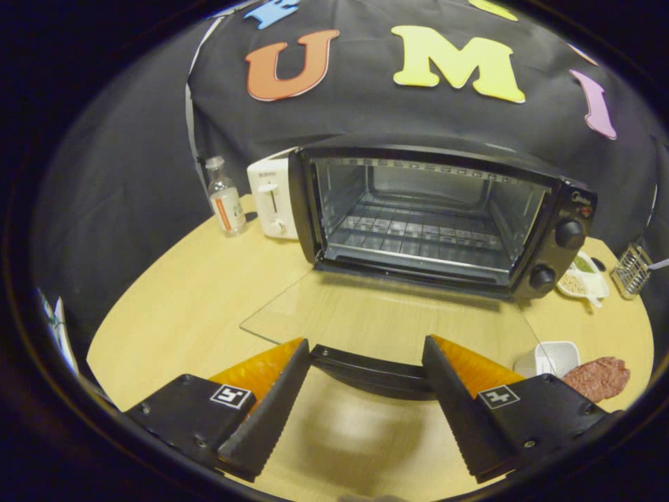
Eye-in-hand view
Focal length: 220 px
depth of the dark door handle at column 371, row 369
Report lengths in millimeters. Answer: 131 millimeters.
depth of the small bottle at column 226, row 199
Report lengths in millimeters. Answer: 417 millimeters.
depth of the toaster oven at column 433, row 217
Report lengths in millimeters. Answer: 375 millimeters.
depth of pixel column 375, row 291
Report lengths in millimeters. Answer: 307 millimeters.
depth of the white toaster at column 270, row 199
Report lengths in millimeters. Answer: 372 millimeters.
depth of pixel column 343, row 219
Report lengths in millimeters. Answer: 360 millimeters.
